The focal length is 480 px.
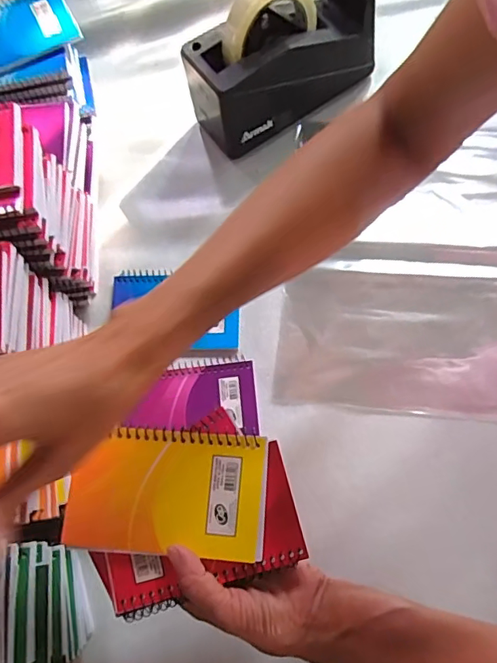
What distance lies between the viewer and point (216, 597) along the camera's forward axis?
11.15 inches

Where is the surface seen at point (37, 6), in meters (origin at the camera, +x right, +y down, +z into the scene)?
(-0.221, -0.335, 0.578)

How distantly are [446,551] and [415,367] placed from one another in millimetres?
170

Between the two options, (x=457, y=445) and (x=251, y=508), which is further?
(x=457, y=445)

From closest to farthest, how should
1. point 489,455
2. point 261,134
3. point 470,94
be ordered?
point 470,94 < point 489,455 < point 261,134

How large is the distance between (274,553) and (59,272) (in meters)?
0.310

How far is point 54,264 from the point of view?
1.449 feet

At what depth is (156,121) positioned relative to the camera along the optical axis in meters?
0.608

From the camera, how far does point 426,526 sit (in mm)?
399

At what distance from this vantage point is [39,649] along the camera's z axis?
32.4 cm

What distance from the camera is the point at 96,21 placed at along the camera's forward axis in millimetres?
659

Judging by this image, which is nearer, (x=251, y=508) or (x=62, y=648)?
(x=251, y=508)

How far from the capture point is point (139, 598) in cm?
29.9

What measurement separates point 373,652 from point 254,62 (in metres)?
0.510

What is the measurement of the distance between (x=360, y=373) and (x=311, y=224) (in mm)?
209

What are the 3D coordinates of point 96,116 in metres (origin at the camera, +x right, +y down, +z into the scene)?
(-0.172, -0.239, 0.609)

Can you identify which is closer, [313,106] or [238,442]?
[238,442]

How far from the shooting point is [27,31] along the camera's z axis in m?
0.565

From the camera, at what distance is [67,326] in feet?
1.519

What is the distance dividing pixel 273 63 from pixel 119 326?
363mm

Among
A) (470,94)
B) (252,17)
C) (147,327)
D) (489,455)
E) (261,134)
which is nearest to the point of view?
(147,327)

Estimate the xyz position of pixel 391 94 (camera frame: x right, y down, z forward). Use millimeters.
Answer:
(89, -140, 312)
